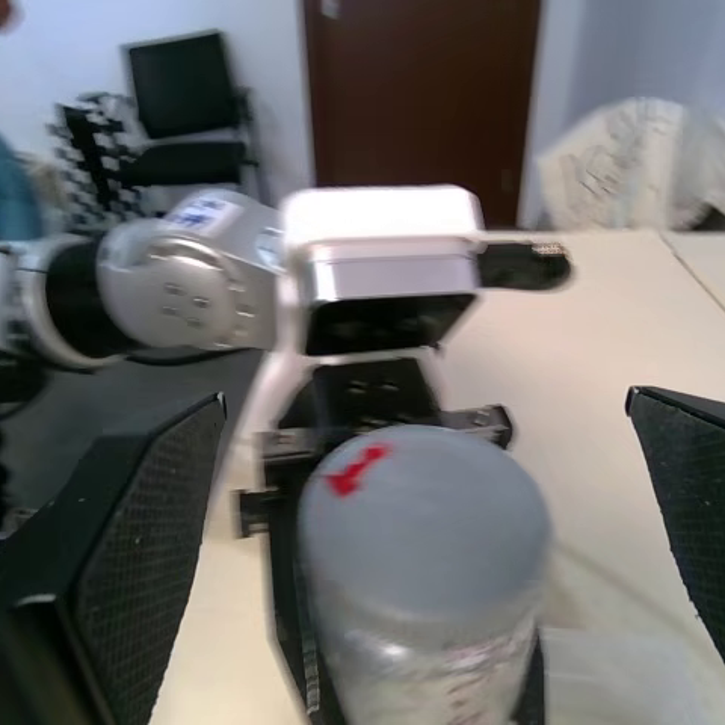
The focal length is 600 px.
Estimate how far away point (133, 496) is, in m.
0.07
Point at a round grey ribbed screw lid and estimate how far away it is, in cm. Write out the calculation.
Pixel: (425, 524)
Edges: (299, 527), (550, 527)
Apparent span = 550 - 299 = 251 px
Physical span ≈ 4.2 cm
Depth = focal length × physical span / apparent span = 600 × 4.2 / 251 = 10.0 cm
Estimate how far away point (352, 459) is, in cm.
10.7
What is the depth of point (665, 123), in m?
1.13
